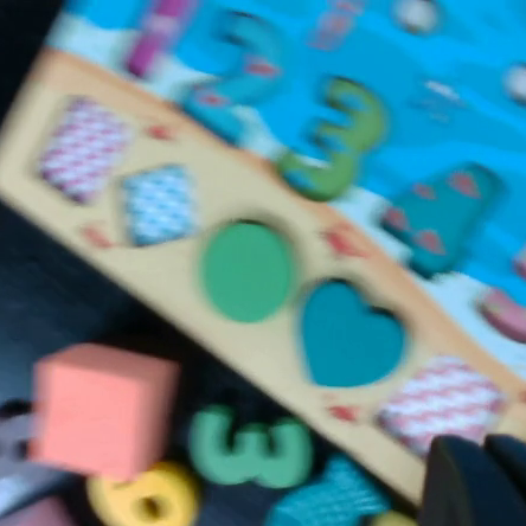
Input: How much jaw opening does the teal heart require? Tell me briefly.
Output: 33 millimetres or so.
Input: The green circle: how wide? Tell me briefly.
Output: Probably around 32 millimetres.
Input: What distance separates the green circle from the camera? Tell me briefly.
Output: Depth: 248 millimetres.
